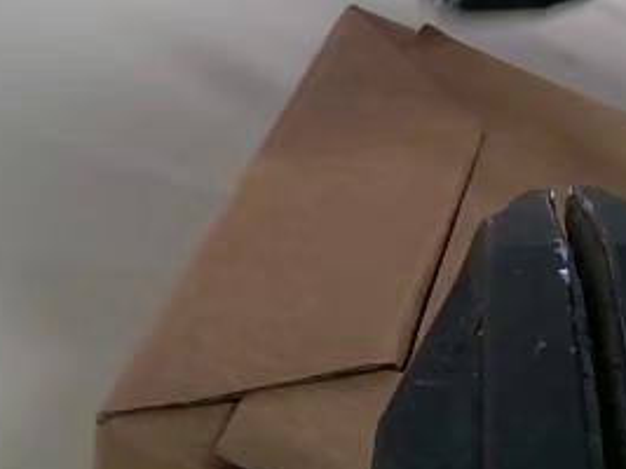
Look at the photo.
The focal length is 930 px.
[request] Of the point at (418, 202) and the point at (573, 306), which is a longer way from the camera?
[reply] The point at (418, 202) is deeper.
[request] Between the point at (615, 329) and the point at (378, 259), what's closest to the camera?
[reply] The closer one is the point at (615, 329).
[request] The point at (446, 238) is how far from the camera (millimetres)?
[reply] 135 millimeters from the camera.
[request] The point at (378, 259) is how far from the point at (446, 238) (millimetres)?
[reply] approx 11 millimeters
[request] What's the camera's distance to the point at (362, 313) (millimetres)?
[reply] Estimated at 123 millimeters.
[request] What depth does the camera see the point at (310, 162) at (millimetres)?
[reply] Estimated at 149 millimeters.
